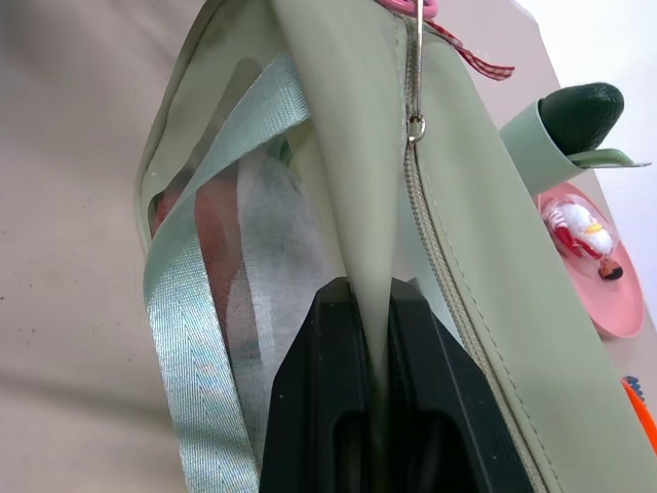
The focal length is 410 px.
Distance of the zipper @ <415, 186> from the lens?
98 mm.
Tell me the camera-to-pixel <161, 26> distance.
I'd say 268 mm.
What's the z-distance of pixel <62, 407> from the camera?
Pixel <62, 407> sits about 157 mm away.
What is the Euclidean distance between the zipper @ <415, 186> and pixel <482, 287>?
Estimated: 29 mm.
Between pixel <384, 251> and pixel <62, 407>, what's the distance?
It's about 150 mm.
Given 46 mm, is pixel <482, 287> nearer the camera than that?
no
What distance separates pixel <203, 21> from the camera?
Around 151 mm.
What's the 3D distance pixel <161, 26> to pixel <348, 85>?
240 mm or so.
